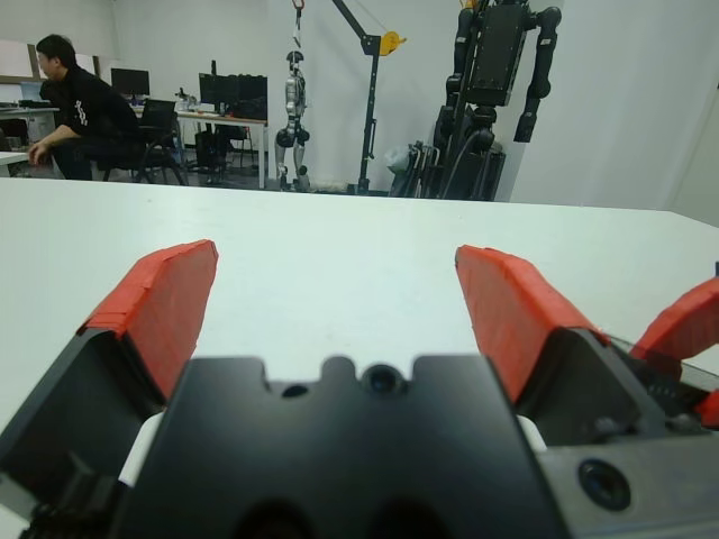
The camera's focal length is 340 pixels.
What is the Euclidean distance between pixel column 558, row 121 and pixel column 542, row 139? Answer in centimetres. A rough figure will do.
19 cm
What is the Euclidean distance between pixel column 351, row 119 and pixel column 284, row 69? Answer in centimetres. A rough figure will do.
88 cm
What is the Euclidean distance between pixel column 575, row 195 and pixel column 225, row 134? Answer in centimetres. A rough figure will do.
393 cm
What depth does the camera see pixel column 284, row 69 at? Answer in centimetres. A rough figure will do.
363 cm
